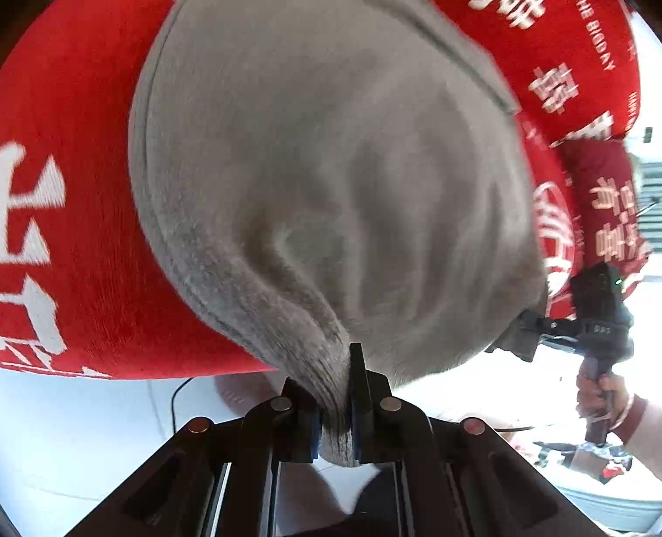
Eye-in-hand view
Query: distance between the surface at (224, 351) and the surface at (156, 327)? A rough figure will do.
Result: 0.04 m
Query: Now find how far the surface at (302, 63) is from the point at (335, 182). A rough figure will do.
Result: 0.08 m
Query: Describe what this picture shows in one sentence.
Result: A black gripper pinches a soft grey piece of fabric in front of red cushions with white characters, while a hand at the right holds another black device.
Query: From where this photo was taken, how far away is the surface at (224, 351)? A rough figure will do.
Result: 0.13 m
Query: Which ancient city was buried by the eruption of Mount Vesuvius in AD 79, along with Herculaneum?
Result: Pompeii
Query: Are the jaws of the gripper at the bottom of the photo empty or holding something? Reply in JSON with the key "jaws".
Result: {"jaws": "holding something"}
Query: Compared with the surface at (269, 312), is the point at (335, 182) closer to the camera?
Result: No
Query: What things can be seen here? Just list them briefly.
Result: Grey fabric, red cushions, black gripper, a hand, a black handheld device
